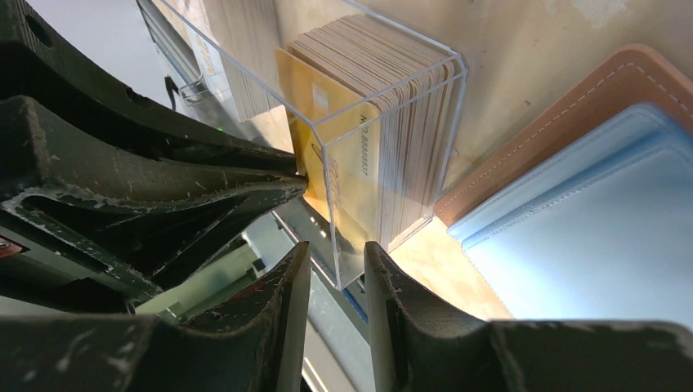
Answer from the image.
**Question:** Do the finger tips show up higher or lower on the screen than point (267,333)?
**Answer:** higher

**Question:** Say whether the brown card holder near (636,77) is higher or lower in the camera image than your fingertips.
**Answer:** higher

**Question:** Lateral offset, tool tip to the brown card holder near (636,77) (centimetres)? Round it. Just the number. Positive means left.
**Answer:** -6

